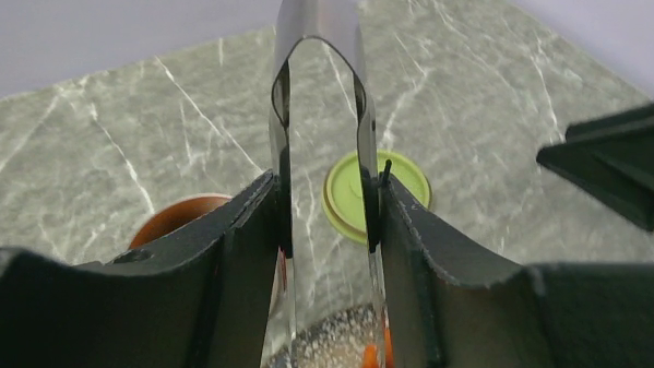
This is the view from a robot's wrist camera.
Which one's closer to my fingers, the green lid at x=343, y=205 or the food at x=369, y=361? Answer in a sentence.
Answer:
In the comparison of the green lid at x=343, y=205 and the food at x=369, y=361, the gripper's nearest is the food.
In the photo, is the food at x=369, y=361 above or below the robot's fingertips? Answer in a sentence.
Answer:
In the photo, the food at x=369, y=361 is below the robot's fingertips.
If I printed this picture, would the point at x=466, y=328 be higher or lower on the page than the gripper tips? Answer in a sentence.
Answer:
The point at x=466, y=328 is lower in the picture.
